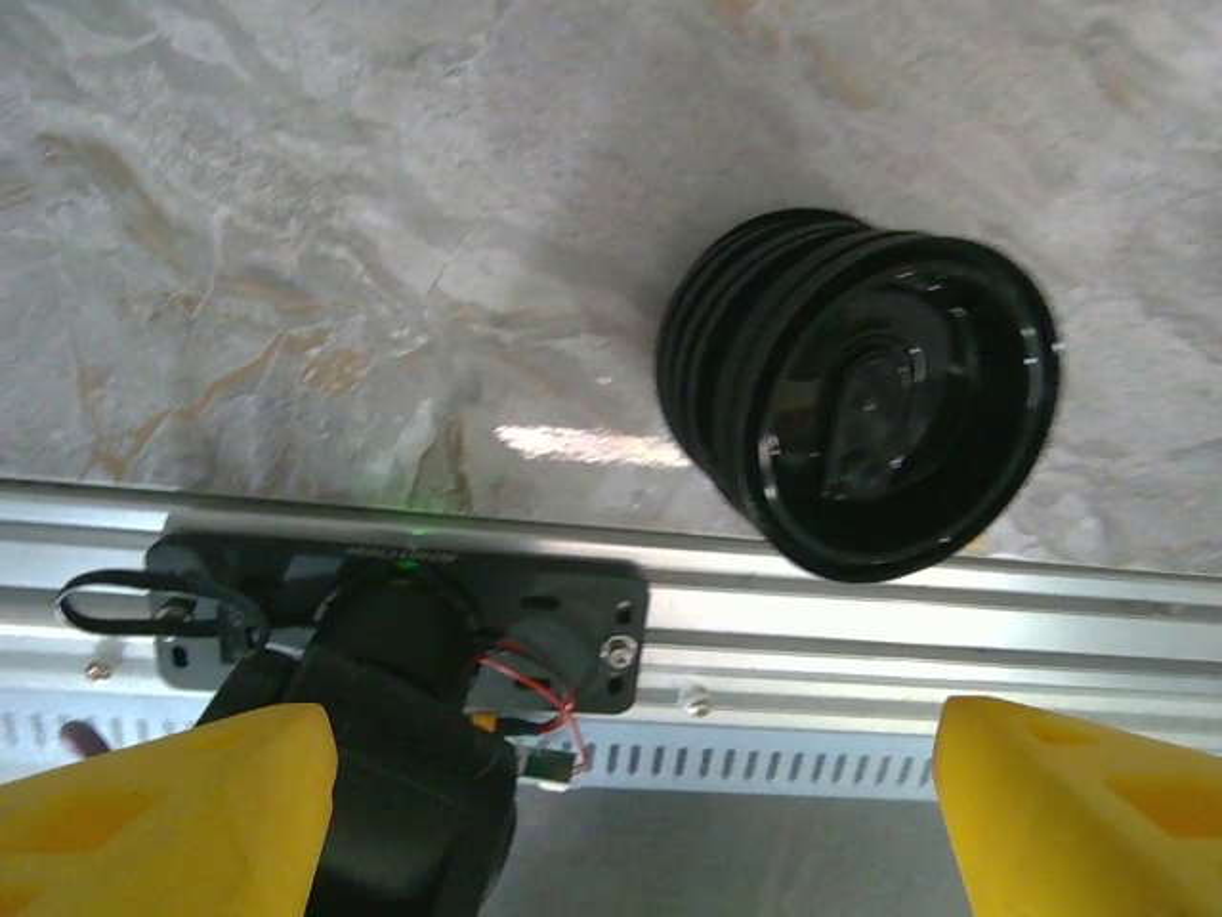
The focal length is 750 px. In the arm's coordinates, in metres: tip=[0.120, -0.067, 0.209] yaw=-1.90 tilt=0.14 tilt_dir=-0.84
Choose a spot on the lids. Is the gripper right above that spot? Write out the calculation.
Lids: at (860, 392)
Spot straight below the gripper: (594, 382)
Offset right in the image ≈ 0.069 m
Offset up in the image ≈ 0.016 m
Image right, in the arm's axes = (cos(yaw), sin(yaw)) = (cos(-1.90), sin(-1.90)) = (-0.323, -0.946)
Image up, in the arm's axes = (-sin(yaw), cos(yaw)) = (0.946, -0.323)
Move = offset right × image right + offset up × image up = 0.069 × (-0.323, -0.946) + 0.016 × (0.946, -0.323) = (-0.007, -0.070) m
New position = tip + move = (0.120, -0.067) + (-0.007, -0.070) = (0.113, -0.137) m
Length of the move = √((-0.007)² + (-0.070)²) = 0.070 m
Lined up (within 0.02 m)? 0.070 ≥ 0.02, so no
